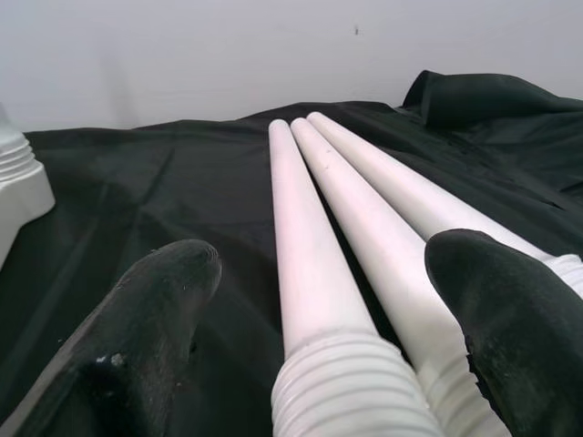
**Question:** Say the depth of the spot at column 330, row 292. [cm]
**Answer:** 14.9 cm.

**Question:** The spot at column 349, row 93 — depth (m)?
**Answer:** 0.582 m.

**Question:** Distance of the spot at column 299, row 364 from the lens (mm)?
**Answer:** 116 mm.

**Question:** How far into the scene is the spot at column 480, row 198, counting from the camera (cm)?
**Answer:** 28.9 cm.

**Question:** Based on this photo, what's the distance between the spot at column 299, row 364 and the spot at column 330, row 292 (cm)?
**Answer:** 3.9 cm.

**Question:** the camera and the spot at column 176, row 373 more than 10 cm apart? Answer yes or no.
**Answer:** No.

